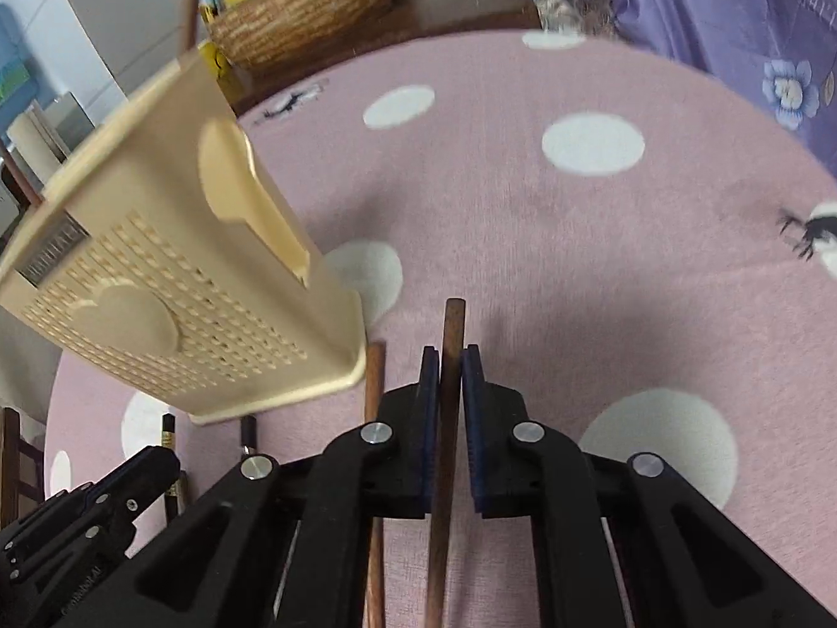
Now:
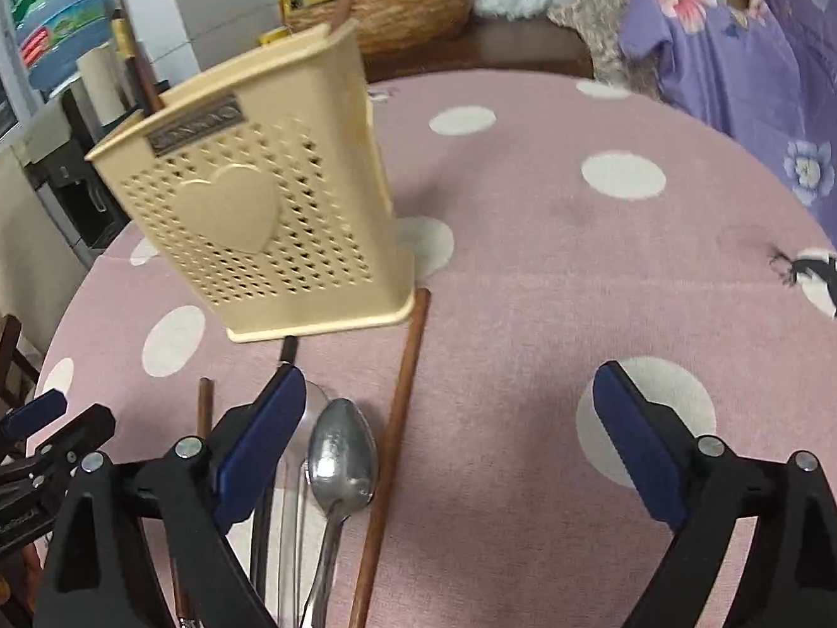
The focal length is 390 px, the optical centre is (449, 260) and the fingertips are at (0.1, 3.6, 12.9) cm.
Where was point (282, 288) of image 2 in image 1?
[217, 377]
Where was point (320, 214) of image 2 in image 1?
[215, 307]
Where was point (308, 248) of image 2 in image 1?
[223, 339]
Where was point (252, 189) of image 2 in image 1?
[133, 300]
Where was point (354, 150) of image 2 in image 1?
[219, 230]
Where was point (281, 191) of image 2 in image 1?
[161, 296]
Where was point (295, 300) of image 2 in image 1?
[235, 384]
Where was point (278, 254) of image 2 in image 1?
[195, 350]
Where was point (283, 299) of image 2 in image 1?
[224, 385]
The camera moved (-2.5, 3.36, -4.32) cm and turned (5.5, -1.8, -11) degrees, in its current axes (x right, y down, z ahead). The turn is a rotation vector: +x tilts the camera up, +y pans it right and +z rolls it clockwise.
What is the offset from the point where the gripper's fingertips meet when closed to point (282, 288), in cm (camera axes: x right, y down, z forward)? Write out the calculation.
Same point in image 1: (217, 377)
Lens distortion: too large to triangulate
Depth by eye ≈ 19.7 cm
Right of the camera ≈ -9.0 cm
Down from the camera ≈ 1.5 cm
Offset = (right, down, depth) − fingertips = (-9.0, 1.5, 19.7) − (0.1, 3.6, 12.9) = (-9.1, -2.1, 6.8) cm
Between the fingers? no
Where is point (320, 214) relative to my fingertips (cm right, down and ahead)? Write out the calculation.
Same point in image 1: (215, 307)
Lens distortion: too large to triangulate
Depth by eye ≈ 16.5 cm
Right of the camera ≈ -5.7 cm
Down from the camera ≈ -2.0 cm
Offset = (right, down, depth) − fingertips = (-5.7, -2.0, 16.5) − (0.1, 3.6, 12.9) = (-5.8, -5.6, 3.6) cm
Between the fingers? no
